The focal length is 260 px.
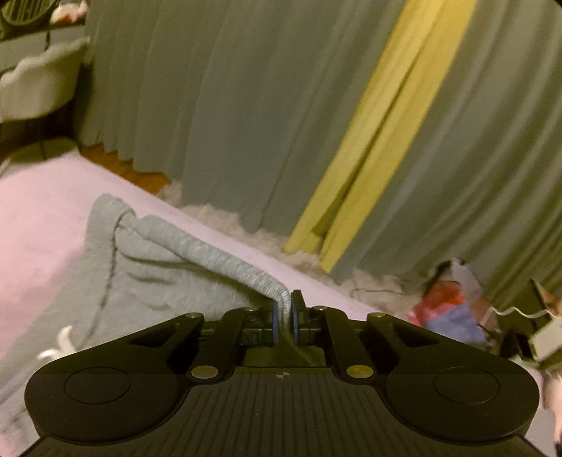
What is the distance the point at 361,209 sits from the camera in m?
1.021

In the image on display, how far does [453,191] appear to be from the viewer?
2.982 feet

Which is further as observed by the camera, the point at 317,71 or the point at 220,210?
the point at 220,210

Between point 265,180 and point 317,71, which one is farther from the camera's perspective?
point 265,180

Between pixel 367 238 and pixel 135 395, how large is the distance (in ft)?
3.527

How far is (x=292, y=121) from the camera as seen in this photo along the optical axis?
903mm

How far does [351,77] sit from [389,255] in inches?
30.84

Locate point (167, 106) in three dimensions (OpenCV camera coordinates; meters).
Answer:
(-0.520, -0.563, 0.969)

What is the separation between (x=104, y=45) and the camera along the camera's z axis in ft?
2.682

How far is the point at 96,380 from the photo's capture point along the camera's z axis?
0.154 feet

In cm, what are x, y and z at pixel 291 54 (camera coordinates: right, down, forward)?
(1.8, -62.7, 75.9)

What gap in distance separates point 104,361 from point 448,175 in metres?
1.110

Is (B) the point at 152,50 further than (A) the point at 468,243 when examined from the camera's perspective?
No

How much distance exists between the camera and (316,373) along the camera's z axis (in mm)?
62

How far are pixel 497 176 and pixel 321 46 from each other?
0.859 meters

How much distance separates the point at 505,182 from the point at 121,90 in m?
1.813

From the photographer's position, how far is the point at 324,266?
1198mm

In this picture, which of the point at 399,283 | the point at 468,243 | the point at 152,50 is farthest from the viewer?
the point at 399,283

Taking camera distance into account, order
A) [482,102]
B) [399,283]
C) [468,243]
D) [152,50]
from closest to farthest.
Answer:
[482,102]
[152,50]
[468,243]
[399,283]

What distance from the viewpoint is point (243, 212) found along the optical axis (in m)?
1.186

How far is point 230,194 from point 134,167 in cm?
57.8

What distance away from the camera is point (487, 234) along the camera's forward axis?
970 millimetres

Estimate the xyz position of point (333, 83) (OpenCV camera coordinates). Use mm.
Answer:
(162, -526, 792)
